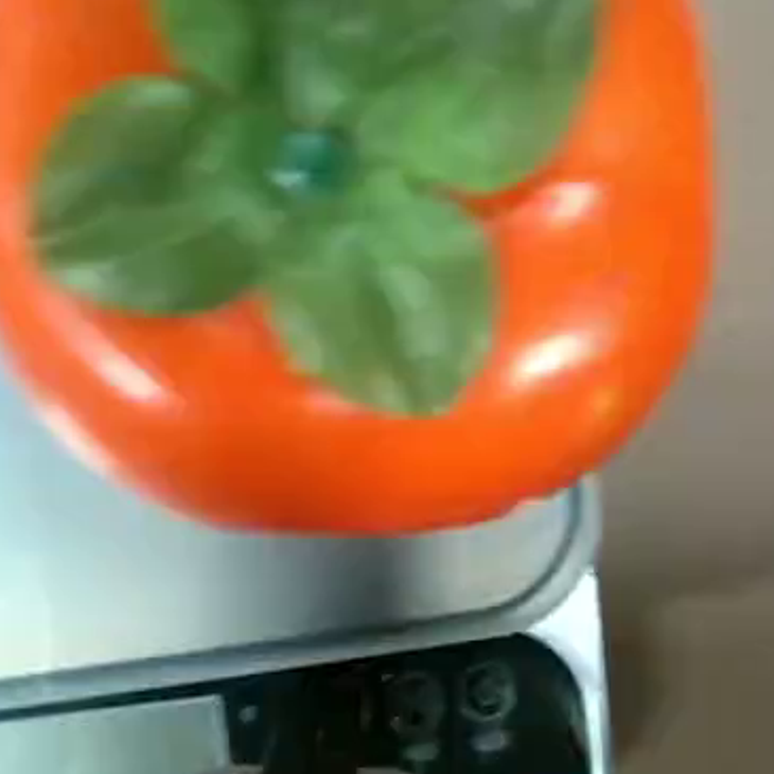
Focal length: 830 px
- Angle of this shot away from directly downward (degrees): 5 degrees
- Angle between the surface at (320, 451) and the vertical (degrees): 54 degrees
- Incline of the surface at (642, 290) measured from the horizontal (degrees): 22 degrees
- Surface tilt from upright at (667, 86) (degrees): 60 degrees
